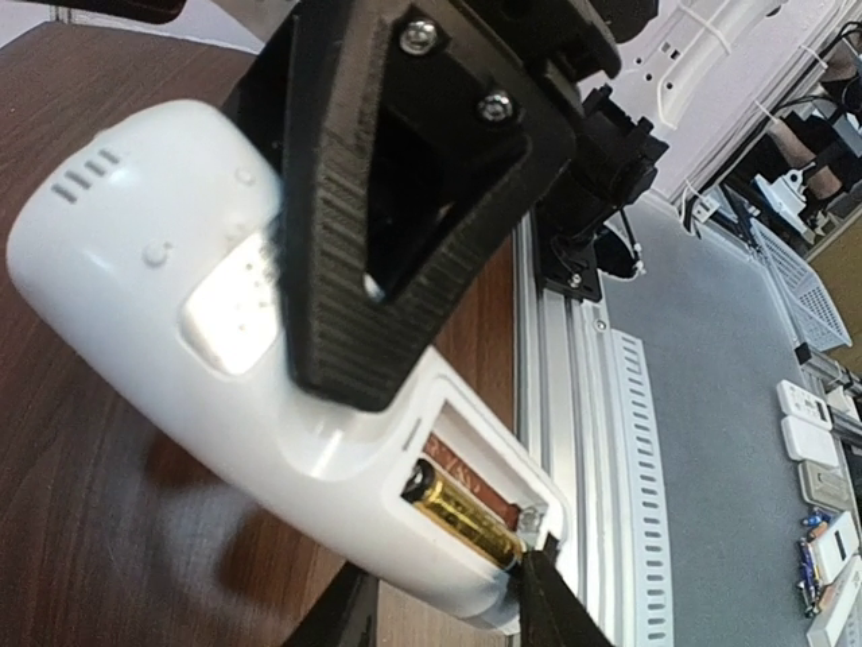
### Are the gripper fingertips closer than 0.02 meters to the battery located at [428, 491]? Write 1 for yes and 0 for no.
0

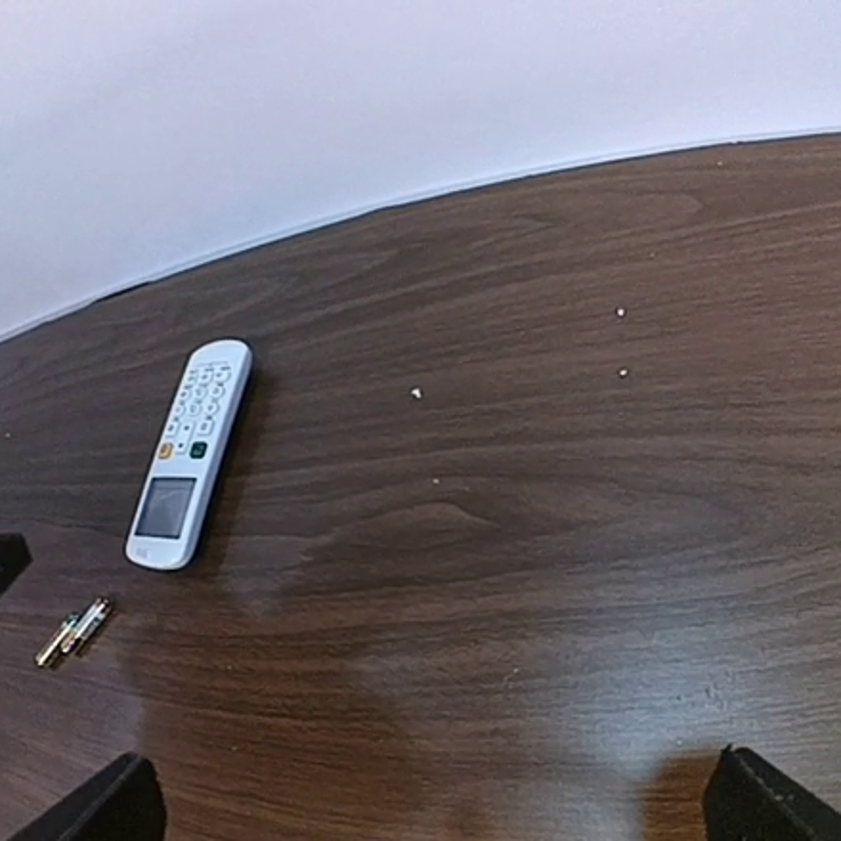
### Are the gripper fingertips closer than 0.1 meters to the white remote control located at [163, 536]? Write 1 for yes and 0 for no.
0

